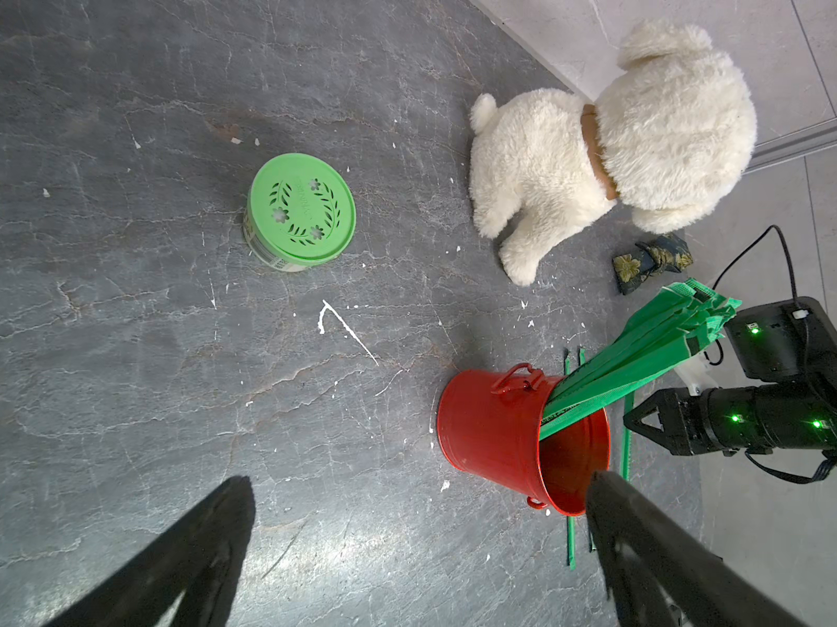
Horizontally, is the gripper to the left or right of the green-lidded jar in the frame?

right

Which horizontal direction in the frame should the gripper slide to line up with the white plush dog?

right

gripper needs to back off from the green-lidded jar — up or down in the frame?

down

